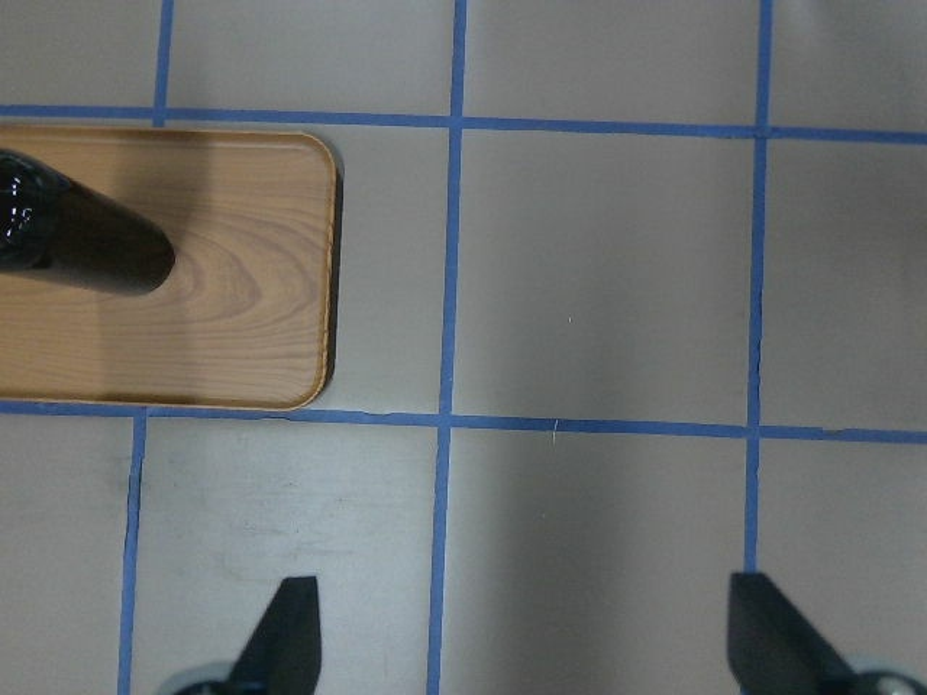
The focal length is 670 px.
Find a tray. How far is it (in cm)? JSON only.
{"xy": [232, 333], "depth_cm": 53.3}
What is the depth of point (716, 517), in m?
0.519
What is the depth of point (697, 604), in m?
0.516
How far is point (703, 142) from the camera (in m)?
0.535
